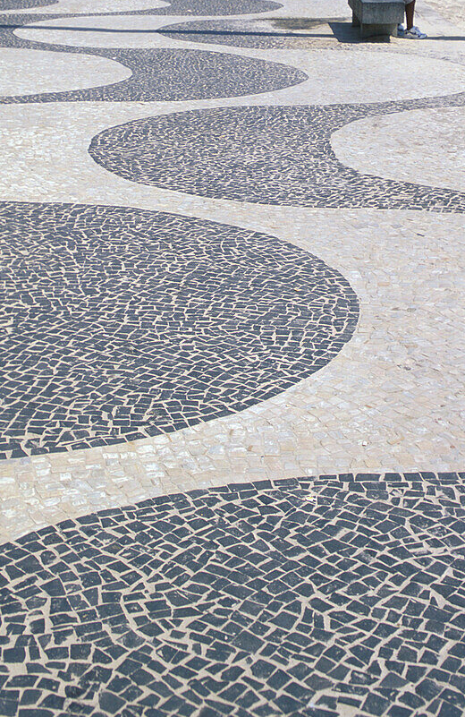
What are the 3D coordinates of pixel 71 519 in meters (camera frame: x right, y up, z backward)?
(-0.46, -0.46, -2.67)

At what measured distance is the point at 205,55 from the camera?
9.50 m

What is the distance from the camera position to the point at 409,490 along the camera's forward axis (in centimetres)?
279

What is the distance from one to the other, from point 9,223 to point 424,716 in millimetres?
3609

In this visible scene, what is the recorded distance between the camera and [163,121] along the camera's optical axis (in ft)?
23.0

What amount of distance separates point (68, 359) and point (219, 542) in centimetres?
123

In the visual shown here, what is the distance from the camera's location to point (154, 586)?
243cm

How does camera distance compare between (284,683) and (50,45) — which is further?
(50,45)

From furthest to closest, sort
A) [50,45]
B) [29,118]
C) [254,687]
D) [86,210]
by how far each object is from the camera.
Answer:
[50,45] → [29,118] → [86,210] → [254,687]

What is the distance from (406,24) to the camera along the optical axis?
10811 millimetres

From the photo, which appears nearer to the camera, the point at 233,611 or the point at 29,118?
the point at 233,611

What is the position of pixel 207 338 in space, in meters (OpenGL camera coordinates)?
(-0.10, 0.08, -3.70)

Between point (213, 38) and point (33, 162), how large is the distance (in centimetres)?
509

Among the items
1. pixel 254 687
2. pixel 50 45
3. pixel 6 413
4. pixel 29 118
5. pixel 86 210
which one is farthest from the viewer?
pixel 50 45

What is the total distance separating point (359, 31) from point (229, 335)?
7.99 meters

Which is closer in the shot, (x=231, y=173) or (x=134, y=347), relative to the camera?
(x=134, y=347)

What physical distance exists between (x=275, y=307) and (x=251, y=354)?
466 mm

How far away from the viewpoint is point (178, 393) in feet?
10.9

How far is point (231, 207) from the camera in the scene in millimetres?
5160

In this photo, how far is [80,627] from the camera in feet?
7.55

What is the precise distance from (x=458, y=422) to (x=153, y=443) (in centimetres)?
103

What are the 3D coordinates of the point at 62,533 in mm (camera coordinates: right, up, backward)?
(-477, -490, -2609)

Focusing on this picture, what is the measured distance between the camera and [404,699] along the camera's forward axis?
2.12m
